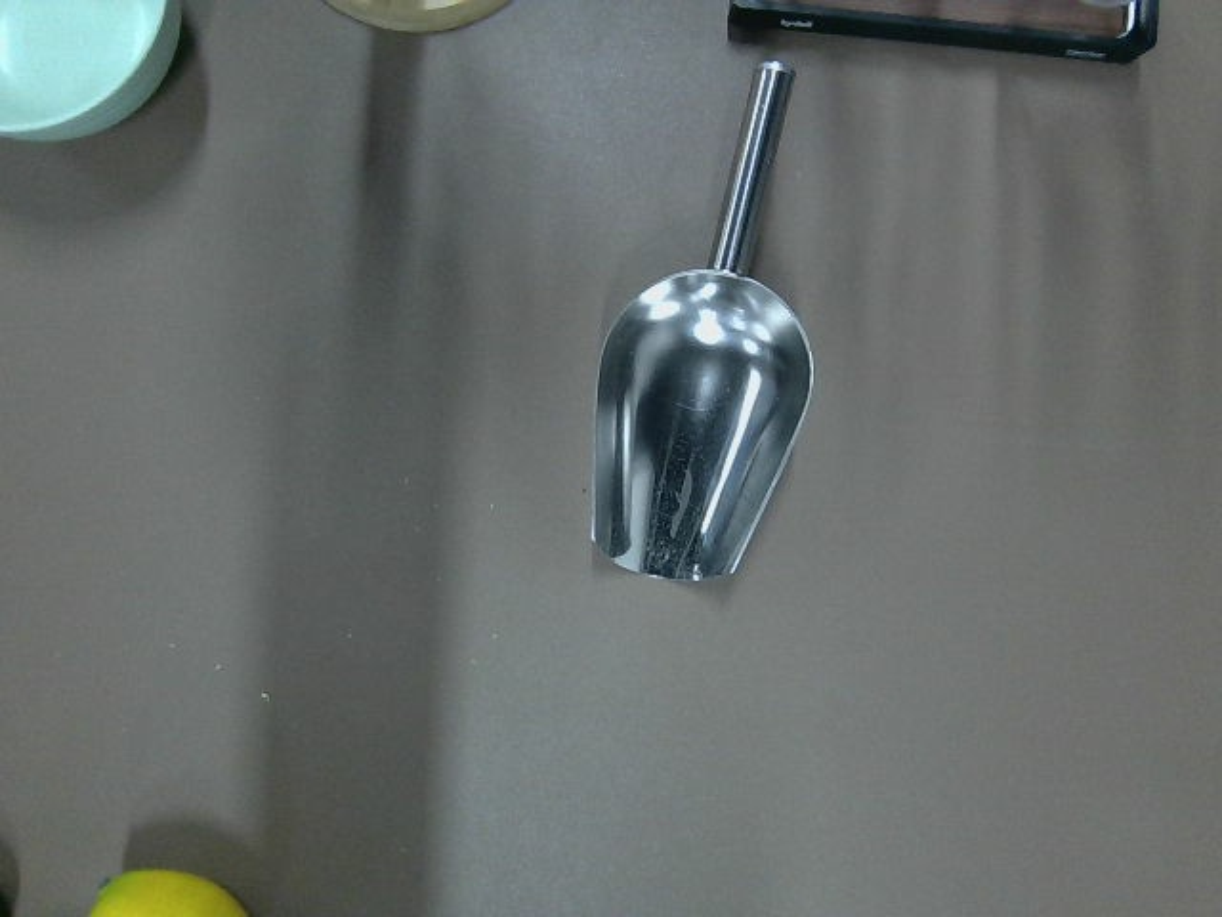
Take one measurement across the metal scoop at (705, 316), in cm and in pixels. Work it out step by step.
Physical span ≈ 8.2 cm
Edge pixels: (641, 293), (810, 355)
Apparent span = √((810 - 641)² + (355 - 293)²) = 180 px
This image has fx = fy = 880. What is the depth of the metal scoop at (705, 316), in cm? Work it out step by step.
Distance = focal length · physical span / apparent span = 880 · 8.2 / 180 = 40.1 cm
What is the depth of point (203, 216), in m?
0.435
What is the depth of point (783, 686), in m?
0.439
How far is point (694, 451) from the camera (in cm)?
41.9
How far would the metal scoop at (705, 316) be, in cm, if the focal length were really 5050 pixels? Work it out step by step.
Distance = focal length · physical span / apparent span = 5050 · 8.2 / 180 = 230.1 cm
